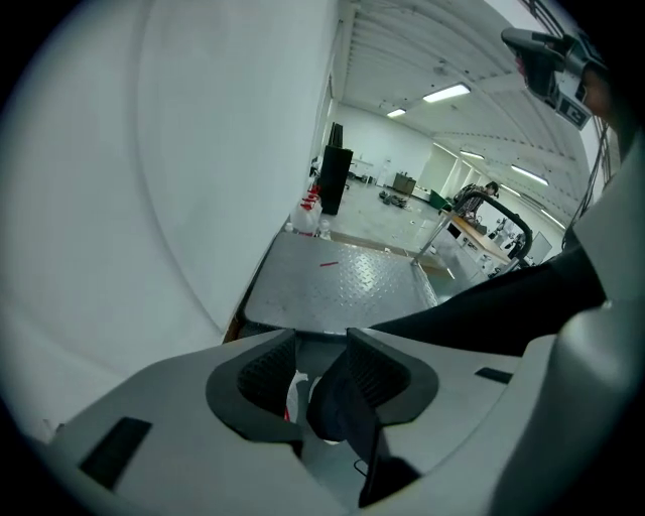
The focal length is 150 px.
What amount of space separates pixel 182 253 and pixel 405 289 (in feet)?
3.460

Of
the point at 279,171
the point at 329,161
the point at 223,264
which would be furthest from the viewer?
the point at 329,161

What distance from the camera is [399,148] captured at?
4658 mm

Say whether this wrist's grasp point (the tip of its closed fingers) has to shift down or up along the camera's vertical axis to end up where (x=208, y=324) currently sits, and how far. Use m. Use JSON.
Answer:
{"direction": "down", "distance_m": 0.182}

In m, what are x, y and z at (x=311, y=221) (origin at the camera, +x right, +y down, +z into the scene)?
(-0.080, -0.352, 1.464)

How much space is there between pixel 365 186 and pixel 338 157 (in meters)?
3.502

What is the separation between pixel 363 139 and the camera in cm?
461.9

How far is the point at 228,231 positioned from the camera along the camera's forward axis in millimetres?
486

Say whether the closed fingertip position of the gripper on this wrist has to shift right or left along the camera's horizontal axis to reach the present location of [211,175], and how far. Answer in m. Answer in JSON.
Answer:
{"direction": "left", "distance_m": 0.295}

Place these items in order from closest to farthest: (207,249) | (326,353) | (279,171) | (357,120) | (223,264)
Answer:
(207,249)
(223,264)
(326,353)
(279,171)
(357,120)

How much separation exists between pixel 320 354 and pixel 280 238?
735mm

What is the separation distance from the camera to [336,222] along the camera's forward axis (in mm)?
2404

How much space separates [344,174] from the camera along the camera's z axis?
2104 millimetres

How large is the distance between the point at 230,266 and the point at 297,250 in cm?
44.5

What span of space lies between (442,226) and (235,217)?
1173 mm

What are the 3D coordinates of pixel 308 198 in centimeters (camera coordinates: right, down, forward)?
(-12.5, -66.7, 164.2)

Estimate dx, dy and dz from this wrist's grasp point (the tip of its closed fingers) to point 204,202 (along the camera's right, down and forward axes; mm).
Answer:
(-314, -199, 220)

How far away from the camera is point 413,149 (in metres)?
4.580

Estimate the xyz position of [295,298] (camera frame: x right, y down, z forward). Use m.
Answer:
(-0.113, 0.196, 0.688)

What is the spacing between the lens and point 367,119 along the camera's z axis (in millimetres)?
4099

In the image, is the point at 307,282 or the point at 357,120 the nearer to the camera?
the point at 307,282

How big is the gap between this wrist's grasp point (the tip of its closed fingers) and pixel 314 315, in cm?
57.5

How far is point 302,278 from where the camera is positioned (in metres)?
0.777

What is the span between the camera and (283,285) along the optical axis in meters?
0.725

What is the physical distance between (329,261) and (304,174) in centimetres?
127.8

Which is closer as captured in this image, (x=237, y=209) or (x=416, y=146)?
(x=237, y=209)

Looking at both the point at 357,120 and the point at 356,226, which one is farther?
the point at 357,120
